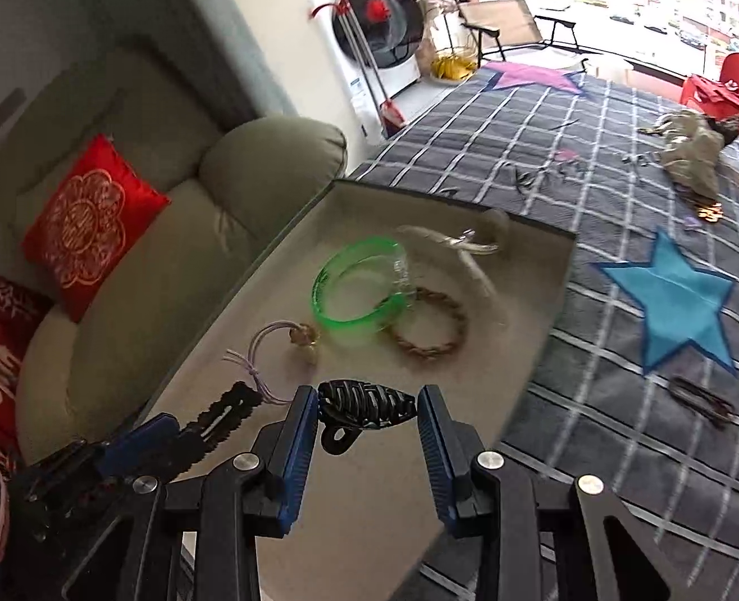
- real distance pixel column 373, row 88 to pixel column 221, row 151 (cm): 72.6
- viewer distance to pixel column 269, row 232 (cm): 53.5
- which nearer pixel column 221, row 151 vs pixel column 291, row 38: pixel column 221, row 151
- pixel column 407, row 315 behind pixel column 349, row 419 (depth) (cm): 11.2
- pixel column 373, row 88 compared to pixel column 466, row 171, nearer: pixel column 466, row 171
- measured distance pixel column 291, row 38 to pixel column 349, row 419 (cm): 111.7
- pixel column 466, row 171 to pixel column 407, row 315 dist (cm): 16.7
